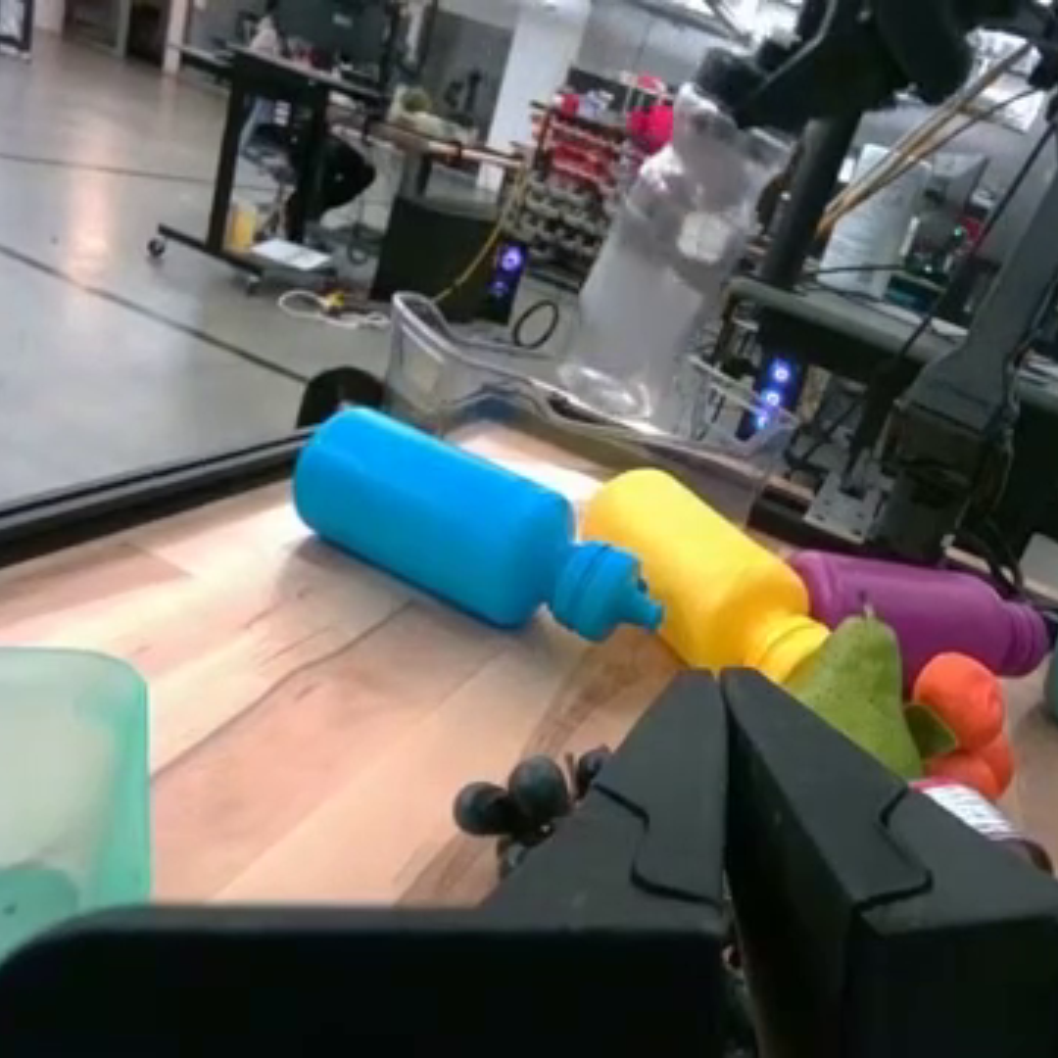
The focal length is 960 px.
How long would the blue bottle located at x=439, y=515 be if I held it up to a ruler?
0.197 metres
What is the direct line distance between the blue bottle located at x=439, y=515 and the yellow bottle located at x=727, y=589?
0.146 metres
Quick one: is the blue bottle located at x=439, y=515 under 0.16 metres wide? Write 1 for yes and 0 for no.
1
